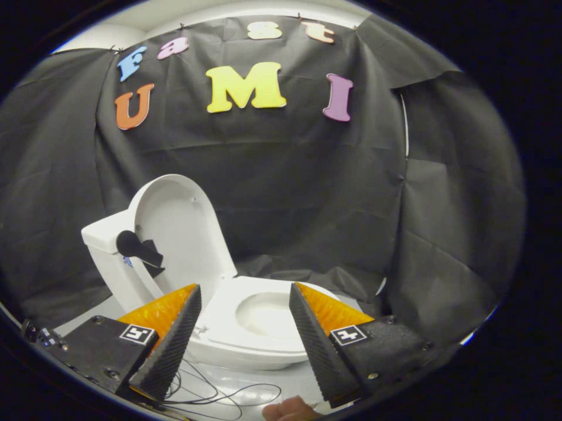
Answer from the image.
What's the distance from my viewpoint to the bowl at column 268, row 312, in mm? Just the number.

536

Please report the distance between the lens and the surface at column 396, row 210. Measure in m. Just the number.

0.808

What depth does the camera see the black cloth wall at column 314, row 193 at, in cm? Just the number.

97.8

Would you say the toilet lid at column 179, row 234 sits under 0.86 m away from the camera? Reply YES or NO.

YES.

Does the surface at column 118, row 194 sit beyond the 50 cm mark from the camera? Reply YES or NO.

YES.

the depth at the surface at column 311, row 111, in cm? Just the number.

78.7

